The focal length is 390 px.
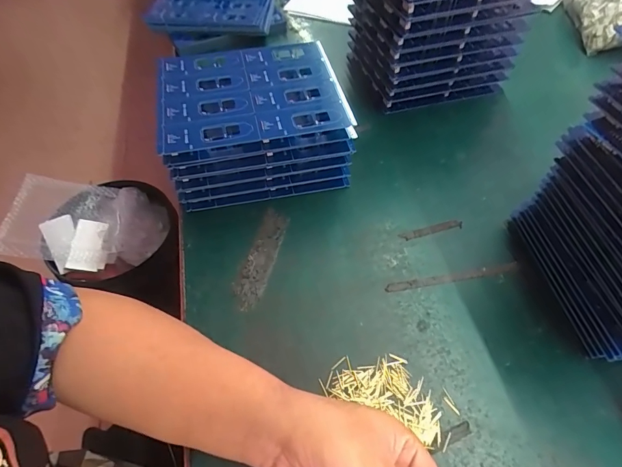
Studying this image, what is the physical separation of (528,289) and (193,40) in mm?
667

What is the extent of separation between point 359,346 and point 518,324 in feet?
0.491

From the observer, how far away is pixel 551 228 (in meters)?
0.368

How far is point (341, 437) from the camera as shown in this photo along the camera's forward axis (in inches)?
9.26

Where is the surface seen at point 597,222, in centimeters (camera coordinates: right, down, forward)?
(22.7, -0.9, 30.5)

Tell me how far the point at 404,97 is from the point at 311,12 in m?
0.434

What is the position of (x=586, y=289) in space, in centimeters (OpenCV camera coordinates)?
(23.8, 4.8, 33.3)

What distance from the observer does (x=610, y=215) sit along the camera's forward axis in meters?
0.290

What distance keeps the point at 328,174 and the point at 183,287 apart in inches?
7.83

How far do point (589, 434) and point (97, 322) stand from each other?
40.2 centimetres

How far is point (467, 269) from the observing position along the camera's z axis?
0.392m

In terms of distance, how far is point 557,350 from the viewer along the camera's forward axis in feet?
1.127

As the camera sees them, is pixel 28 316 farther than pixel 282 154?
No

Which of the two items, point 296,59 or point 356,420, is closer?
point 356,420

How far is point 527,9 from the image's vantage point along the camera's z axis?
18.30 inches

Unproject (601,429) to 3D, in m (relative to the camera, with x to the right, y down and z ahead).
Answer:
(0.233, 0.157, 0.308)

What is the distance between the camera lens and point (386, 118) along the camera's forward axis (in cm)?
54.0

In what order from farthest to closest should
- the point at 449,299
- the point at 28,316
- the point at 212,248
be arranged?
the point at 212,248, the point at 449,299, the point at 28,316

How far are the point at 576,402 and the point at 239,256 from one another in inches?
13.06

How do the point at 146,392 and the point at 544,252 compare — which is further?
the point at 544,252

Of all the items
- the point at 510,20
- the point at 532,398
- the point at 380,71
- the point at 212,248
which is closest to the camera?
the point at 532,398

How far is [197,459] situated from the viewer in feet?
0.964

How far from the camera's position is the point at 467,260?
398mm
